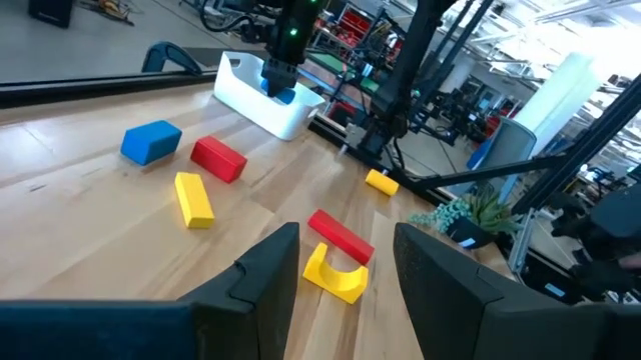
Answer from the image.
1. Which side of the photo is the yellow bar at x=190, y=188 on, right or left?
left
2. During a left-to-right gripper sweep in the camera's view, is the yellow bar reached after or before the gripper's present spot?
before
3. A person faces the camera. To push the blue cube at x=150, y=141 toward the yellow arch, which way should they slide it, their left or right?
left
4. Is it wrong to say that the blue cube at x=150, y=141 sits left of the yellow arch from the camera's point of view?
no
